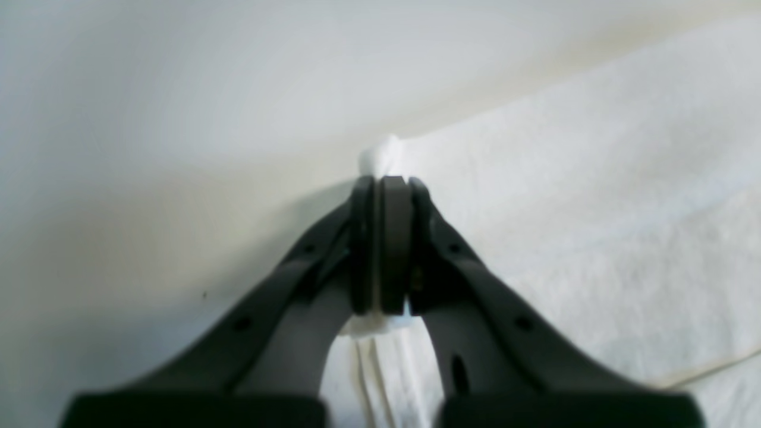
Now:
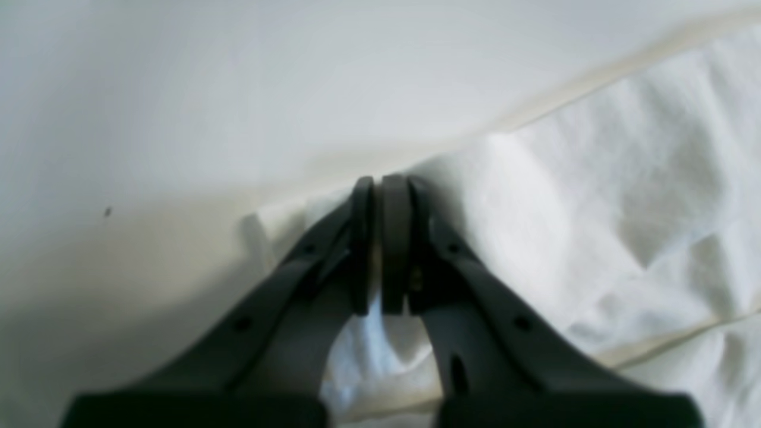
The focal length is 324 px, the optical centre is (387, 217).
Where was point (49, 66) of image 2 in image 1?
[165, 196]
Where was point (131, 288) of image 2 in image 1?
hidden
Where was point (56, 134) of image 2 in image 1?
[170, 243]
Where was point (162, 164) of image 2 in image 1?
[238, 263]
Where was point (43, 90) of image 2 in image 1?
[161, 213]
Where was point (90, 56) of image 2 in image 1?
[190, 189]
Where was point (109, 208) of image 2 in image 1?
[205, 293]
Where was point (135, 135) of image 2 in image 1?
[221, 243]
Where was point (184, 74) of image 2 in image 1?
[251, 200]
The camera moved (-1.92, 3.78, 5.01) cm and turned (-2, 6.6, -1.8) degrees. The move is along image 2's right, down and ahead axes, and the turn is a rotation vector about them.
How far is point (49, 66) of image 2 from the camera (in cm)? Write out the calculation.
In image 1: (165, 196)
Lens distortion: too large to triangulate
Estimated depth ≈ 12.7 cm
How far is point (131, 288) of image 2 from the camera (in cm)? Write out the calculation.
In image 1: hidden, so can't triangulate
Estimated depth ≈ 12.3 cm
